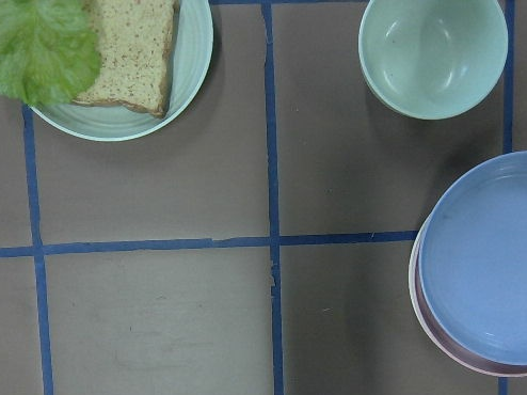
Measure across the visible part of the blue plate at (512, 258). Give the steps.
Physical size ≈ 20.8 cm
Opposite edges: (512, 153), (512, 363)
Apparent size = 363 - 153 = 210 px
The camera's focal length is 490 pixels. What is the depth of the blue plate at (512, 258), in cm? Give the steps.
Distance from the camera = focal length * physical size / apparent size = 490 * 20.8 / 210 = 48.5 cm
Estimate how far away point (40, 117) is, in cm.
49.1
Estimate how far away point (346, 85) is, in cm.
49.6
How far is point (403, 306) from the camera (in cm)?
51.9
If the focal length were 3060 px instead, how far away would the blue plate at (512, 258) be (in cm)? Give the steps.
Distance from the camera = focal length * physical size / apparent size = 3060 * 20.8 / 210 = 303.1 cm
